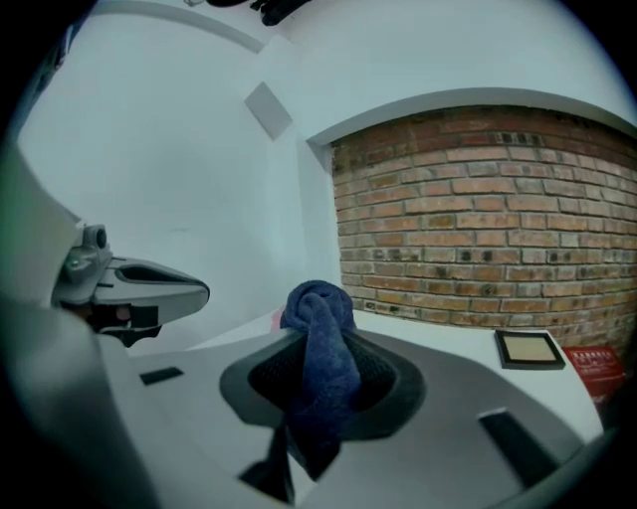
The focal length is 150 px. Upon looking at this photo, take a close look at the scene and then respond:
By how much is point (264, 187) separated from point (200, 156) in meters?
0.269

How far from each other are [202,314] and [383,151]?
2.877 ft

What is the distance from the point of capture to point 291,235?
58.4cm

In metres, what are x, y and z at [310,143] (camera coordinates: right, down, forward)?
(-0.060, -0.479, 0.560)

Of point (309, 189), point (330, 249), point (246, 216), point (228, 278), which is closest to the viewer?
point (228, 278)

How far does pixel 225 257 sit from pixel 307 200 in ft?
1.195

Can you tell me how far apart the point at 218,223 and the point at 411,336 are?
64.2 cm

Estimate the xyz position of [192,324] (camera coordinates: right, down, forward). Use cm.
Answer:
(-40.5, 21.7, 35.1)

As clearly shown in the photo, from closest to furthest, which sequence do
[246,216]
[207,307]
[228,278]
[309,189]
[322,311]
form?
1. [322,311]
2. [207,307]
3. [228,278]
4. [246,216]
5. [309,189]

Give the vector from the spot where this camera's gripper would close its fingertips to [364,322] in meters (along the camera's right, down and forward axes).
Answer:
(0.118, 0.132, 0.273)

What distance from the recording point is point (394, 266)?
0.557 metres

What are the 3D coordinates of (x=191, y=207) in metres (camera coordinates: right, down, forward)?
(-0.407, -0.145, 0.362)

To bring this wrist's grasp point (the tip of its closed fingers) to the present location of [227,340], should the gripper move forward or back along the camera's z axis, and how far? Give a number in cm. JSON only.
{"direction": "forward", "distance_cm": 21.8}

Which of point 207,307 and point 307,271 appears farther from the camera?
point 307,271

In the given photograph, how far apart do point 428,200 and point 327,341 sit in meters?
0.577

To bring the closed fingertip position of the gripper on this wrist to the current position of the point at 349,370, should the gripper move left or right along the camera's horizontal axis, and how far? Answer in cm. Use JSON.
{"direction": "right", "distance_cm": 2.0}

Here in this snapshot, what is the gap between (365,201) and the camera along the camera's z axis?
591 millimetres

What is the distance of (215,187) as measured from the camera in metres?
0.419

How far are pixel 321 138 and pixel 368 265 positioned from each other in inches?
22.87

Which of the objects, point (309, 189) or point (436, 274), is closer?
point (436, 274)

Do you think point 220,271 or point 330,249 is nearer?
point 220,271

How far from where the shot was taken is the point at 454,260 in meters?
0.424

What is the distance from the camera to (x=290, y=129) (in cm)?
51.3

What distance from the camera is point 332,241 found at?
2.234 feet

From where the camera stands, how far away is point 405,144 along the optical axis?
45.5cm

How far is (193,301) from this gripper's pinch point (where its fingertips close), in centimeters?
11.1

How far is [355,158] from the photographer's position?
583 millimetres
